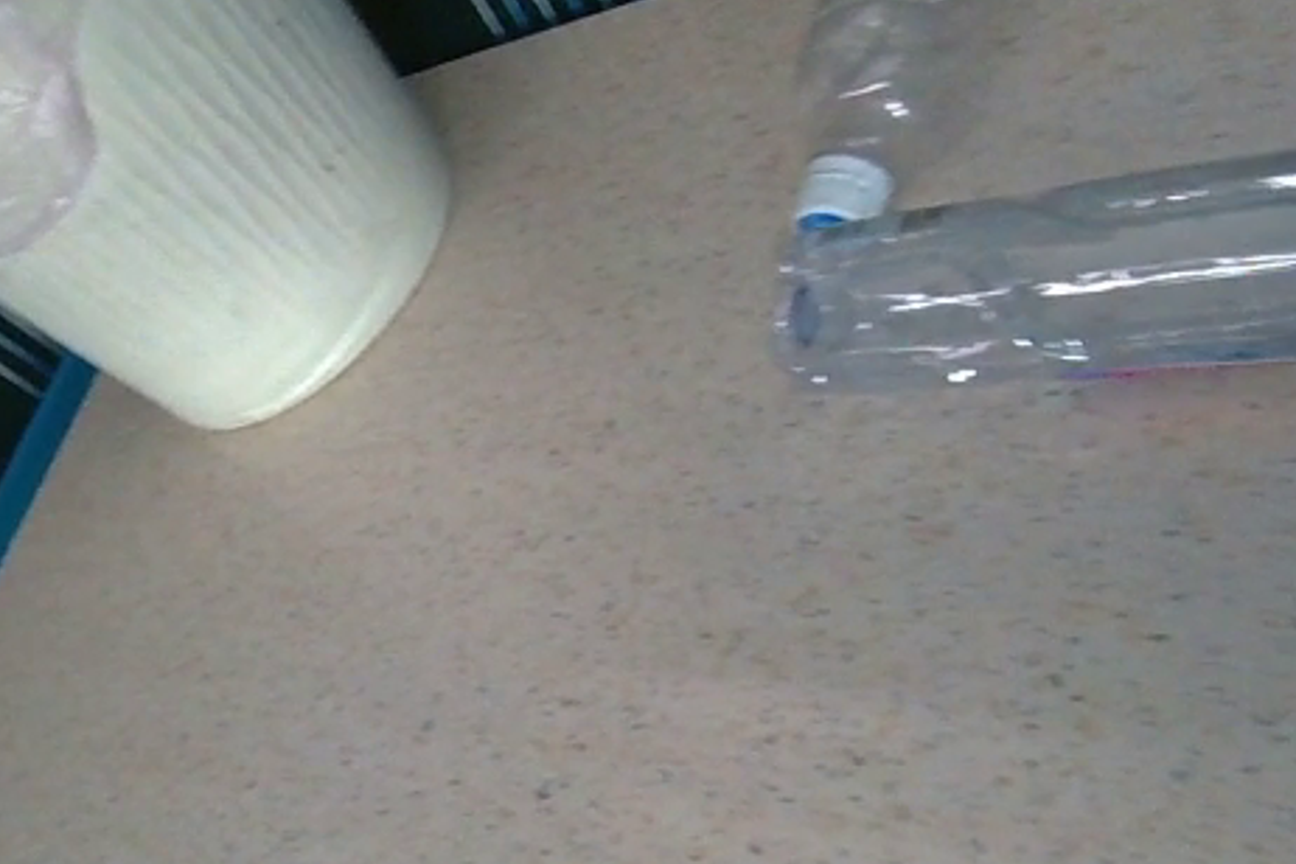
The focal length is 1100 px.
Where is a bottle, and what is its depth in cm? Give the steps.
Location: (1227, 262)
Endpoints: (1071, 186), (1098, 375)
Size in the image = sqrt((1098 - 1071)^2 + (375 - 186)^2) = 191 px
Actual size ≈ 5.5 cm
Depth = focal length * actual size / size in the image = 1100 * 5.5 / 191 = 31.7 cm
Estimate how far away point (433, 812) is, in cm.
41.0
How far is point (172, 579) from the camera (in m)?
0.58
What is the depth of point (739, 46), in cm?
50.9
